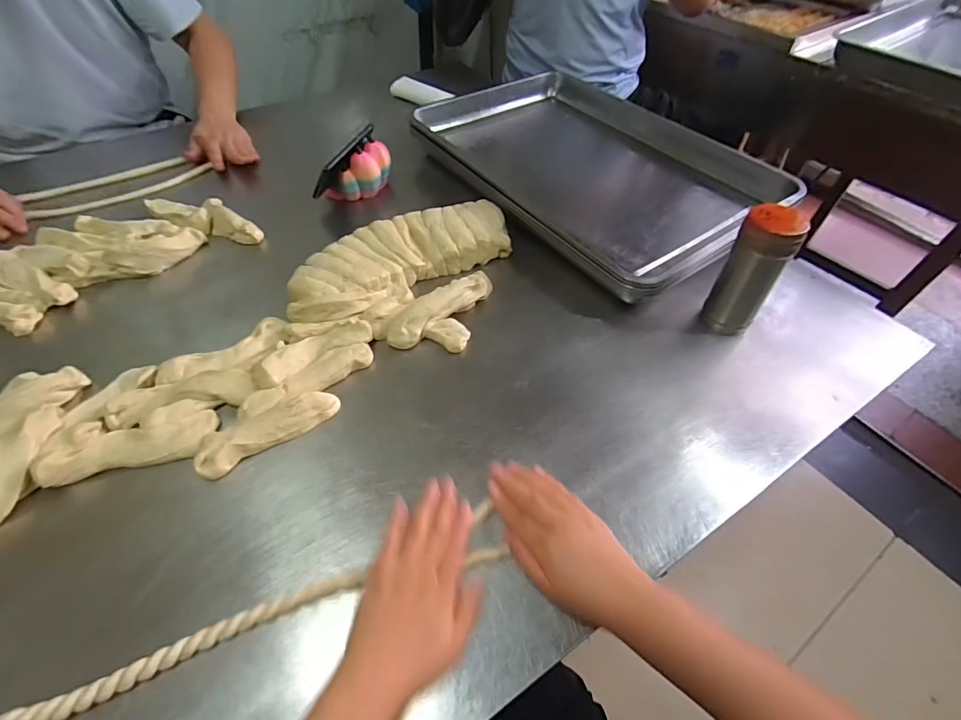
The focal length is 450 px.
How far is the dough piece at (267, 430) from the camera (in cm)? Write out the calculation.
Endpoints: (194, 469), (335, 395)
Real size ≈ 16.1 cm
Size in pixels = √((335 − 194)² + (469 − 395)²) = 159 px
Distance from the camera = focal length × real size / size in pixels = 450 × 16.1 / 159 = 45.6 cm
